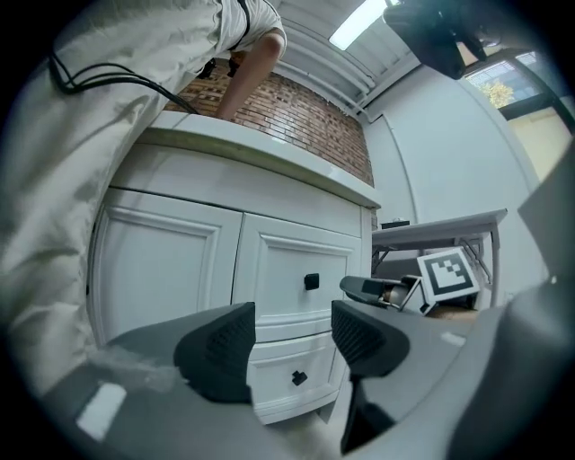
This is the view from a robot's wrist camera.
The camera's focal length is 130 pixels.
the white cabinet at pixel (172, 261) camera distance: 15.6 centimeters.
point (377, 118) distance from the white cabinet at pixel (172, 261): 228.8 centimeters.
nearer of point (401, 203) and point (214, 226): Point (214, 226).
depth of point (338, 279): 28.1 centimeters.
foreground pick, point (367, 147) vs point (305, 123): Point (305, 123).
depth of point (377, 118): 126.8 centimeters.
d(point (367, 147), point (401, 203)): 86.8 centimeters.
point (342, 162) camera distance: 115.4 centimeters.
